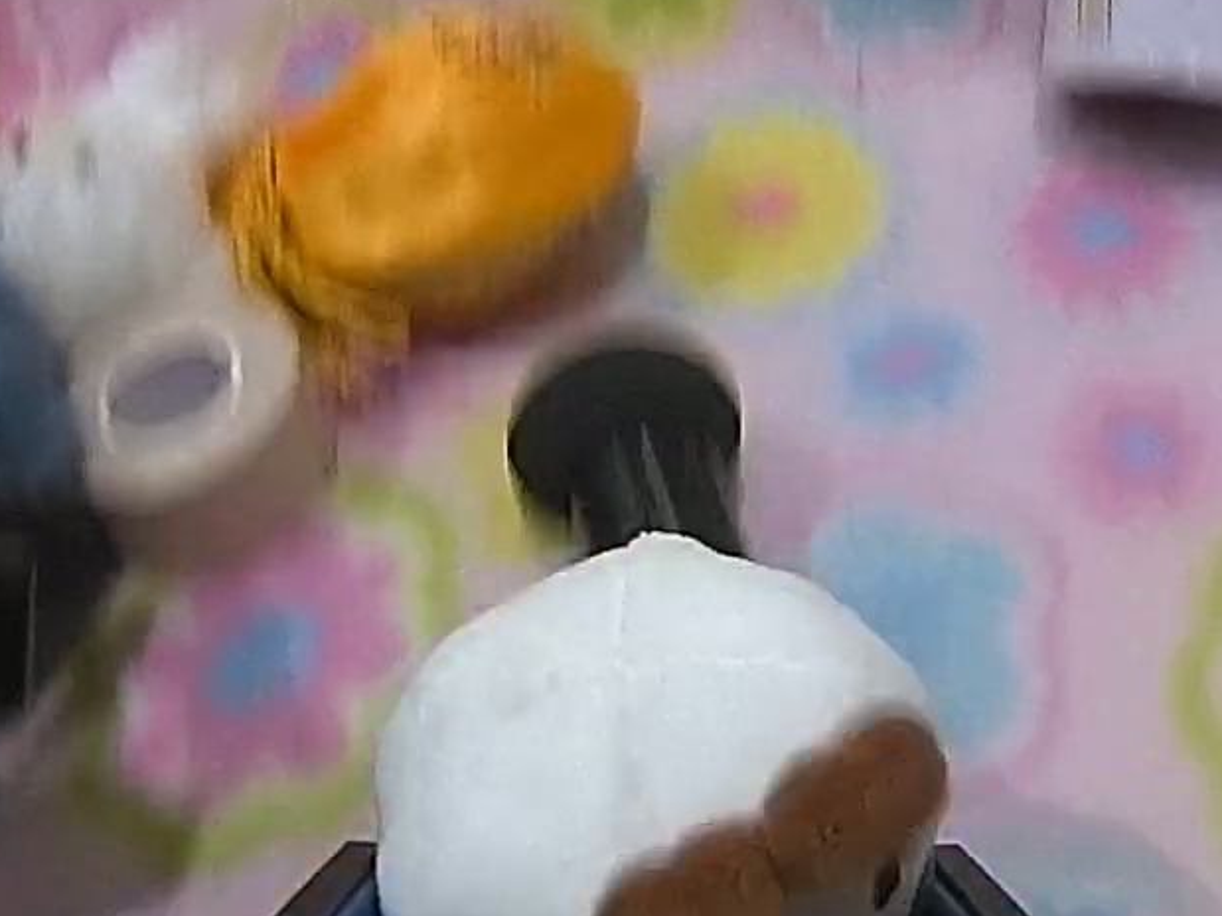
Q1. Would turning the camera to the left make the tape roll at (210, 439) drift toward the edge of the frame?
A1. no

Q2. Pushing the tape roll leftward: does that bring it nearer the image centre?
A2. no

